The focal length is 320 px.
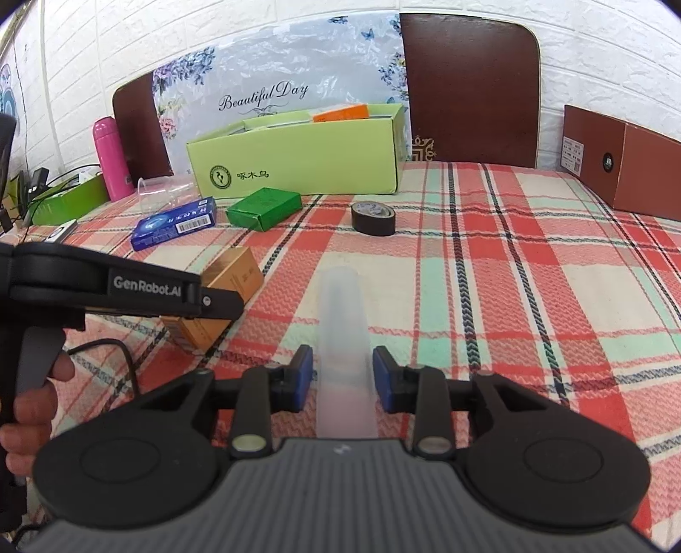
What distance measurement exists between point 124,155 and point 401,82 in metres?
0.598

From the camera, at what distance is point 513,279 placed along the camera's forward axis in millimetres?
211

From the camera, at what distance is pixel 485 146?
0.424 meters

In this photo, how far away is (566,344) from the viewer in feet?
0.512

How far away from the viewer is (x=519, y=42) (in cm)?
31.4

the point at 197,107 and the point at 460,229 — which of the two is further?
the point at 197,107

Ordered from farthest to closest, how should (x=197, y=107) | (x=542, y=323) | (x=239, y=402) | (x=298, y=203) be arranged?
(x=197, y=107)
(x=298, y=203)
(x=542, y=323)
(x=239, y=402)

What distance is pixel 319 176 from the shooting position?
355 mm

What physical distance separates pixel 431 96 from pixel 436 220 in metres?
0.241

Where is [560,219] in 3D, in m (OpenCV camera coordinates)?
(0.230, -0.060, 0.272)

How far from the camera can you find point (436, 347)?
173 mm

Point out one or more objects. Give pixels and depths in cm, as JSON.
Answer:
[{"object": "gold box", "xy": [232, 281], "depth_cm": 19.7}, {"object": "translucent white tube", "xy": [343, 306], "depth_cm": 17.5}]

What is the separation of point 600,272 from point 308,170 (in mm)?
323

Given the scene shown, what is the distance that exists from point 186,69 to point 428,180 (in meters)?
0.483

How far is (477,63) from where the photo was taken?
1.163ft

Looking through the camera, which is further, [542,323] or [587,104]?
[587,104]

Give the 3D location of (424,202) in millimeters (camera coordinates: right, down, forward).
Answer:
(90, -81, 328)

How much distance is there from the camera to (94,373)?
0.166m
